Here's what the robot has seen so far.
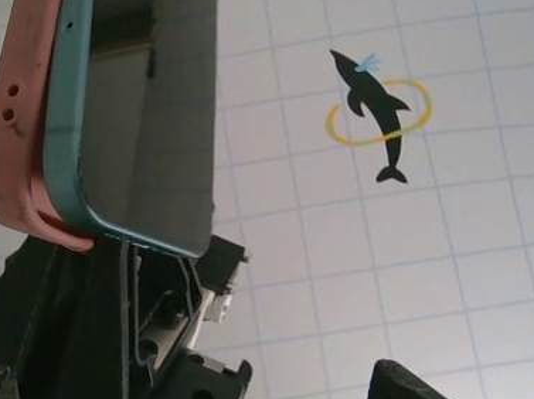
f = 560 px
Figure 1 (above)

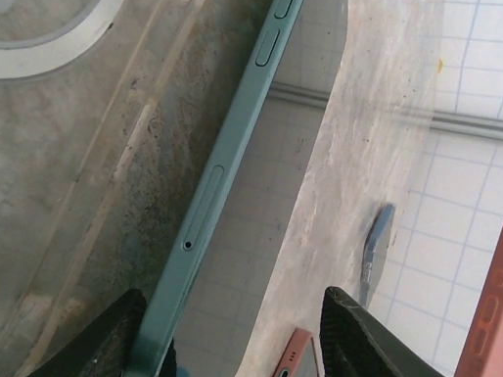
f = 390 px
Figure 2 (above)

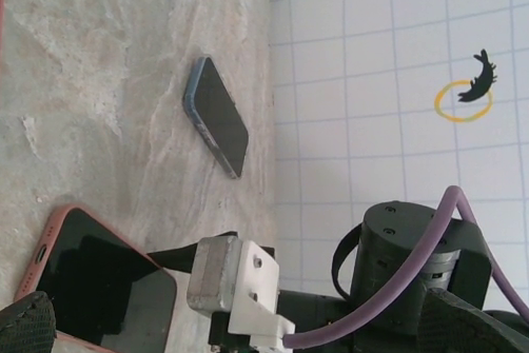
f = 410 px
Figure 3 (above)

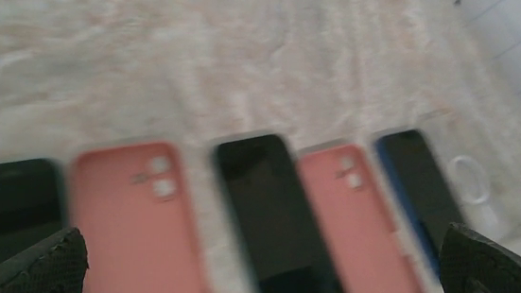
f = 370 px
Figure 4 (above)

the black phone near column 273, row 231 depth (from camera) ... 27.8cm.
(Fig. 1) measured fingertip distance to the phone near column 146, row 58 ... 7.1cm.
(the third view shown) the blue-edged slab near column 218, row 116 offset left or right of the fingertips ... Left: 1.6cm.
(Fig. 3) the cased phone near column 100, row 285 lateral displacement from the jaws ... Left: 8.7cm.
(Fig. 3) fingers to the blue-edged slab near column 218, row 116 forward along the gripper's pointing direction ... 35.9cm.
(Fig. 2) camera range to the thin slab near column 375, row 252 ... 41.2cm.
